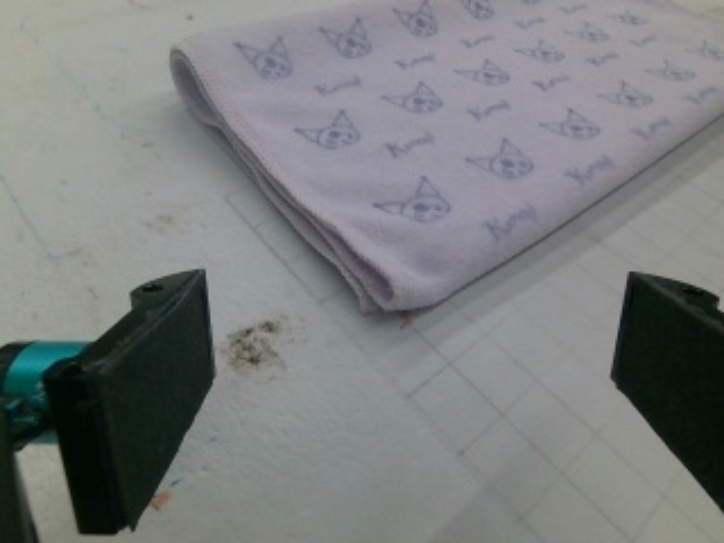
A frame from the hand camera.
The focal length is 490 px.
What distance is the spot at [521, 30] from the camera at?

12.8 inches

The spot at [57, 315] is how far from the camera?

6.7 inches

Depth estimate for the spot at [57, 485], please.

5.0 inches

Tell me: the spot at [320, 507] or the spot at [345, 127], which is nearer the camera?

The spot at [320, 507]

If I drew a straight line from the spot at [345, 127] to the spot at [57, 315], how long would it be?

5.7 inches

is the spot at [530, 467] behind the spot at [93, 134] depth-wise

No

